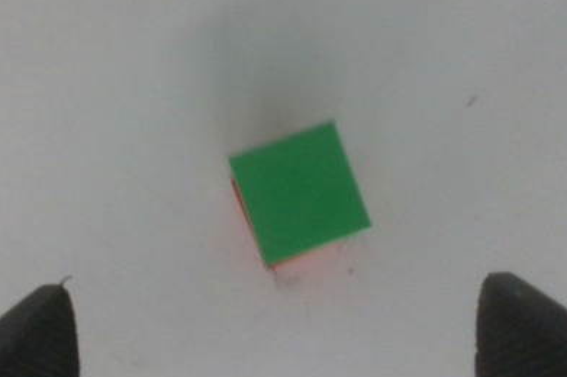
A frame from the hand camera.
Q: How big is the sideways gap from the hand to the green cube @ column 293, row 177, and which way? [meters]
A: Right by 0.013m.
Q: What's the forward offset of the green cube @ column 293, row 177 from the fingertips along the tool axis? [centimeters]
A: 15.8cm.
